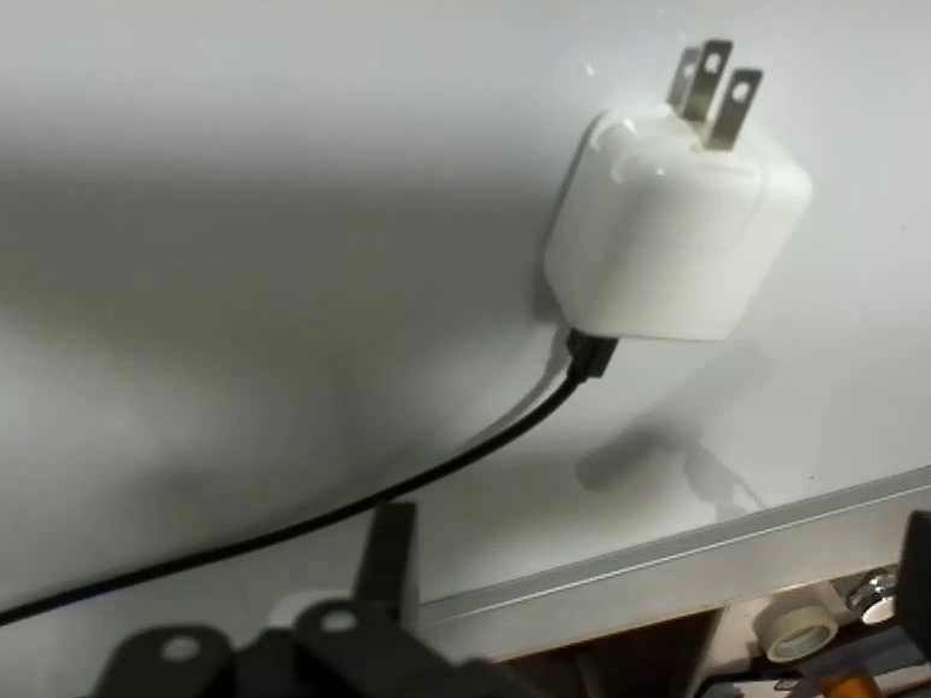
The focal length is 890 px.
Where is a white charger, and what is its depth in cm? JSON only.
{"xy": [681, 207], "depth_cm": 17.9}
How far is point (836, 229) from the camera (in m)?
0.23
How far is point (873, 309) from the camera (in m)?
0.26
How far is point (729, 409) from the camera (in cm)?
28.0
